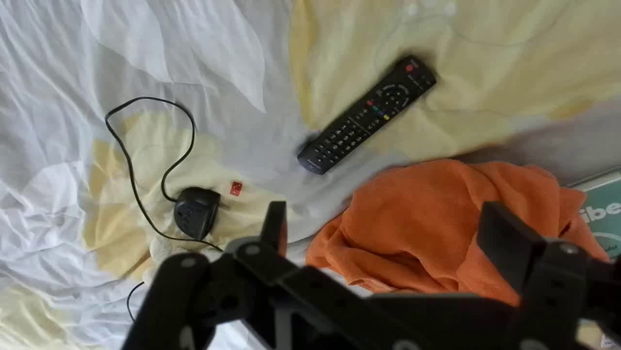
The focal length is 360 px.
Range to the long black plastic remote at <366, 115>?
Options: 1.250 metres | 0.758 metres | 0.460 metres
0.460 metres
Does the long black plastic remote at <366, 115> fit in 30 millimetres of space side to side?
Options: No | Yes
No
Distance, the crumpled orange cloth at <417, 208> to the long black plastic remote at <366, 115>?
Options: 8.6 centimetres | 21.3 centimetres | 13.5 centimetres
13.5 centimetres
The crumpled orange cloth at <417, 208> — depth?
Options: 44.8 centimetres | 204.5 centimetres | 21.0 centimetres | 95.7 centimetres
44.8 centimetres
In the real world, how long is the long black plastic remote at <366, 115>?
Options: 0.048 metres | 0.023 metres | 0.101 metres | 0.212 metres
0.212 metres
